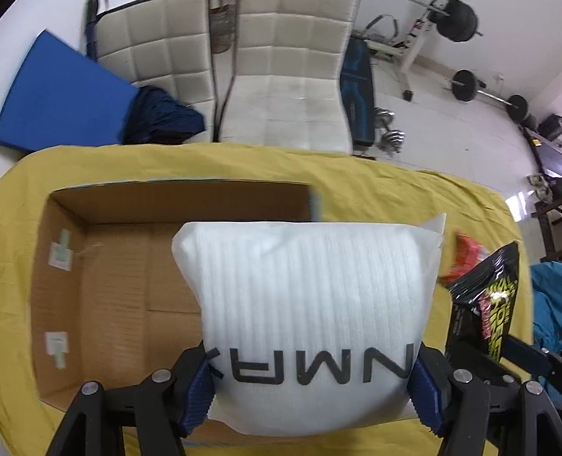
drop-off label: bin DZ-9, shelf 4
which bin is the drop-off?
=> The drop-off is bin DZ-9.
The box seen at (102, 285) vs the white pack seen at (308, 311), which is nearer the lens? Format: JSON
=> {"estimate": "white pack"}
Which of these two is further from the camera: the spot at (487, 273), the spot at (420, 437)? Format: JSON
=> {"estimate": "spot at (420, 437)"}
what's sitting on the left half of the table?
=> It's an open brown cardboard box.
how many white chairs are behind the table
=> two chairs
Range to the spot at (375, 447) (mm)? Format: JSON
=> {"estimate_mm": 267}
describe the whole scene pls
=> A black gripper is holding a puffy white pack over a table with a yellow cloth, next to an open cardboard box. A red packet and a black packet with colorful print are off to the right. White padded chairs and some gym weights are in the background.
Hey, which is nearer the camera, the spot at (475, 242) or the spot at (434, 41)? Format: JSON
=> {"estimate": "spot at (475, 242)"}
